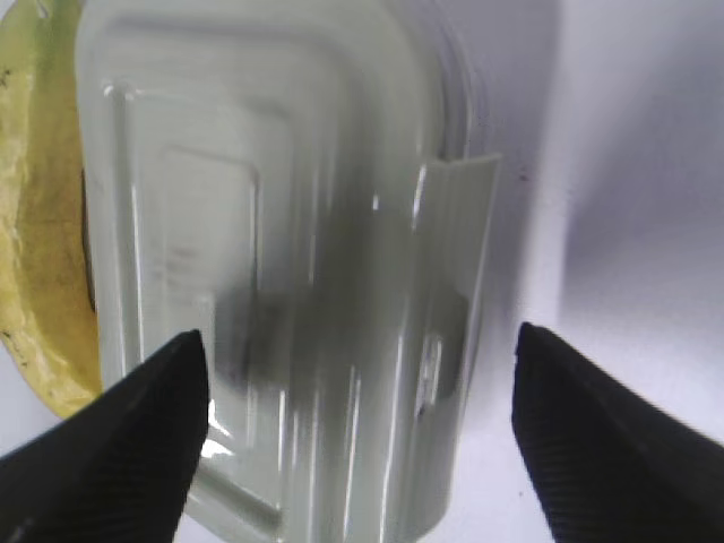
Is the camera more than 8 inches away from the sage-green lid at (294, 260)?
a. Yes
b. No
b
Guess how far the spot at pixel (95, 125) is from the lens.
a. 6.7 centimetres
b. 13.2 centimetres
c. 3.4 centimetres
b
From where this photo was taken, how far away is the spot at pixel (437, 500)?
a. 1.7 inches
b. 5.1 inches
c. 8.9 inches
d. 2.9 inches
b
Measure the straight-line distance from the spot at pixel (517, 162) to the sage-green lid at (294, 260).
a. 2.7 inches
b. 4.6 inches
a
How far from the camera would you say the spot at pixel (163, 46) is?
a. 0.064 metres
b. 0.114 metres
b
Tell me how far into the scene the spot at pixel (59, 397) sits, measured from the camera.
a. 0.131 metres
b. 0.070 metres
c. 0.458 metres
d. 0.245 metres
d
